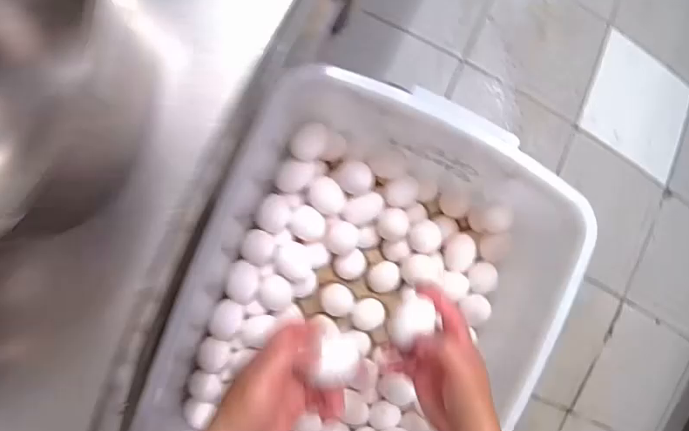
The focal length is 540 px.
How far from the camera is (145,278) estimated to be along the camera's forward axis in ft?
0.881

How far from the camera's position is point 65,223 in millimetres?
259

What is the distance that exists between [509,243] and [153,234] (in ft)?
1.695

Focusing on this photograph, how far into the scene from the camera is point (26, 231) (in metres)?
0.257

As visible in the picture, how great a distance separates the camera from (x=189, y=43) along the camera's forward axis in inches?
10.67

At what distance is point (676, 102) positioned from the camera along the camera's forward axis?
124.2 cm

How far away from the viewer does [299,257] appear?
2.189 ft

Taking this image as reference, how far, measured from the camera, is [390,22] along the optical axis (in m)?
1.142

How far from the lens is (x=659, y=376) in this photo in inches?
48.83

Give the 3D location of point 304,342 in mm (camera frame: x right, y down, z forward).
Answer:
(-33, 106, 439)

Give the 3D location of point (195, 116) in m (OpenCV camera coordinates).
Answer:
(-0.077, -0.052, 0.267)

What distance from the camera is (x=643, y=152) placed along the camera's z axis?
1.208 metres

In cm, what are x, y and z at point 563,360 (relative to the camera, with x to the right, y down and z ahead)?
(54.7, 35.0, 121.4)
